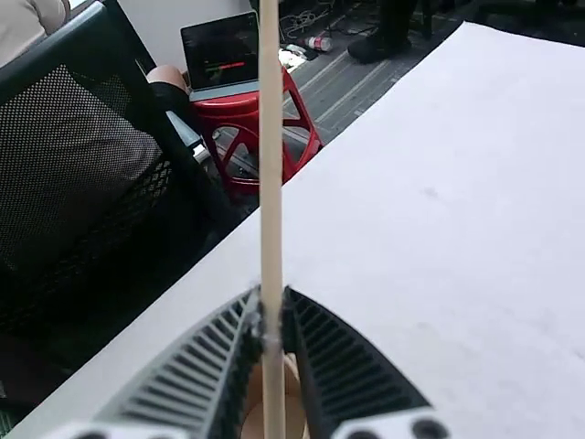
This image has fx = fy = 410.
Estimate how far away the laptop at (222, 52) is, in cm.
129.1
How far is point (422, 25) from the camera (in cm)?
205.2
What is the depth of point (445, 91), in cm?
56.5
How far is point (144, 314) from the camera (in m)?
0.479
